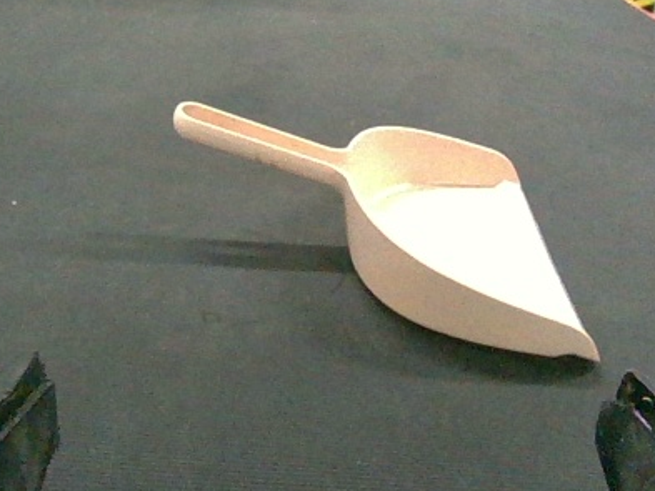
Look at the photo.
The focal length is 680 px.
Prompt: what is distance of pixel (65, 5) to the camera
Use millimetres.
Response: 1091 millimetres

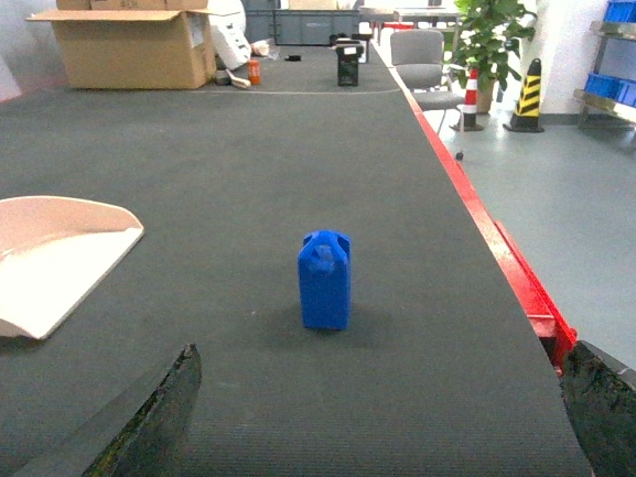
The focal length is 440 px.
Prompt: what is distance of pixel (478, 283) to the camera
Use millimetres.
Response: 495 millimetres

